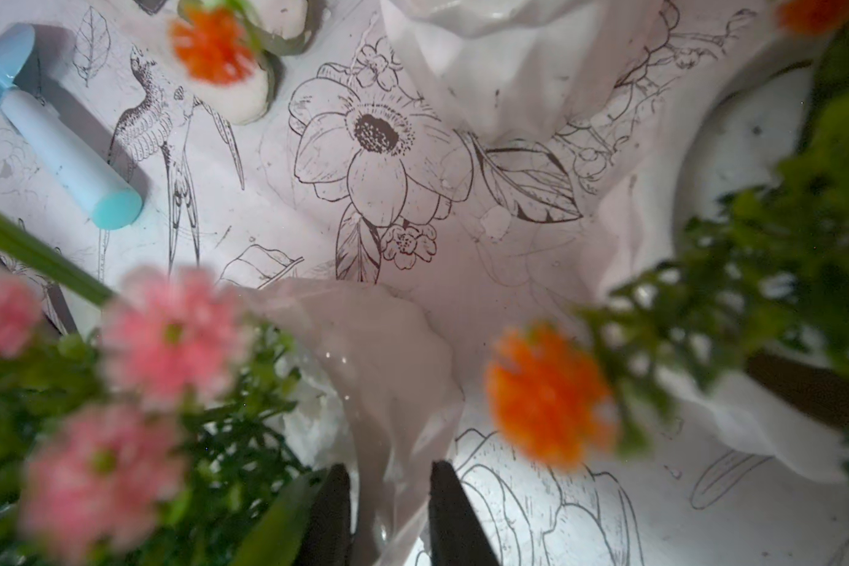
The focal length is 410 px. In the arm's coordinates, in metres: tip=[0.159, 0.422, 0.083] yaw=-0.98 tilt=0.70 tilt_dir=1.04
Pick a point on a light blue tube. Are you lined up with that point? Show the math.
Light blue tube: at (60, 127)
Spot straight below the gripper: (391, 489)
Error right in the image ≈ -0.217 m
Error up in the image ≈ 0.136 m
Image right, in the arm's axes = (cos(yaw), sin(yaw)) = (cos(-0.98), sin(-0.98)) = (0.557, -0.830)
Image up, in the arm's axes = (-sin(yaw), cos(yaw)) = (0.830, 0.557)
Move = error right × image right + error up × image up = -0.217 × (0.557, -0.830) + 0.136 × (0.830, 0.557) = (-0.008, 0.256) m
New position = tip + move = (0.159, 0.422) + (-0.008, 0.256) = (0.151, 0.678) m
Length of the move = √((-0.008)² + 0.256²) = 0.256 m
Lined up (within 0.02 m)? 0.256 ≥ 0.02, so no
